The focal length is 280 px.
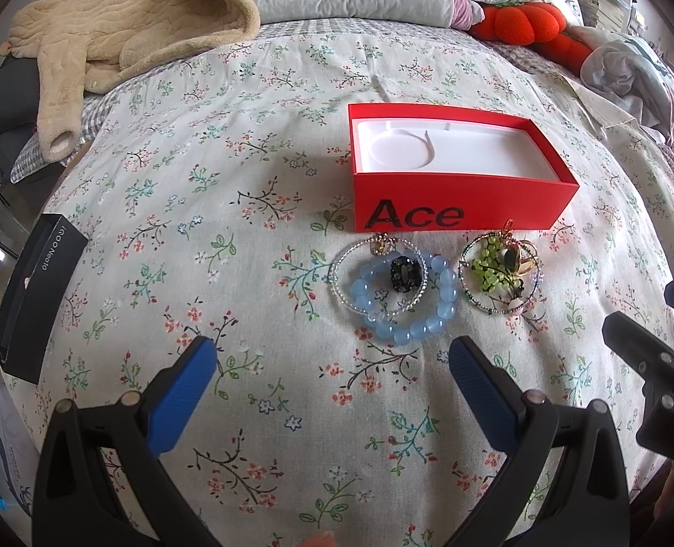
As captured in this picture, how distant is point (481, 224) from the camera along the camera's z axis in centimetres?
18.8

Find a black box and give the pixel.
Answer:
[32,297]

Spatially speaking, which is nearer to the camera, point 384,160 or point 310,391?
point 310,391

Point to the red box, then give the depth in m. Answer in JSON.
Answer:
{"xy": [455, 193], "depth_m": 0.161}

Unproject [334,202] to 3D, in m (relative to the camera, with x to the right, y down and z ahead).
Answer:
(-0.002, -0.057, 0.218)

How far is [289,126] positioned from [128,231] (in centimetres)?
19.9

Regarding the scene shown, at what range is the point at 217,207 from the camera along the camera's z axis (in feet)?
0.67

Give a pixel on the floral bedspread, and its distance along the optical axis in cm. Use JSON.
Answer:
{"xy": [298, 426], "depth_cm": 13.8}

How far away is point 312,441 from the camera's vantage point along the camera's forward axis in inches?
5.28

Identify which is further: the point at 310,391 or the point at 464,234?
the point at 464,234

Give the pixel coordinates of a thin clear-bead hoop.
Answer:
(342,293)

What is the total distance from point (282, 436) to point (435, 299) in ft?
0.42

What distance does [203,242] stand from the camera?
0.651 feet

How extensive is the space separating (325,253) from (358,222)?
3.2 centimetres

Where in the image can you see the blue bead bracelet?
(404, 334)

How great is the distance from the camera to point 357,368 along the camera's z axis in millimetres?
157

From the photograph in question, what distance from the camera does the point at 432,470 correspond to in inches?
4.76

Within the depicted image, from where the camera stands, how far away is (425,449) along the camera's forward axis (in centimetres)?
12.9

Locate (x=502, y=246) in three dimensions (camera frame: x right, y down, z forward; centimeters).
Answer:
(12.3, -1.9, 17.8)

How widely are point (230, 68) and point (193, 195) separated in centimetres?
30.7

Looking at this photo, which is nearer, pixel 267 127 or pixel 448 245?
pixel 448 245

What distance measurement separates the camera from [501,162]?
0.18 m
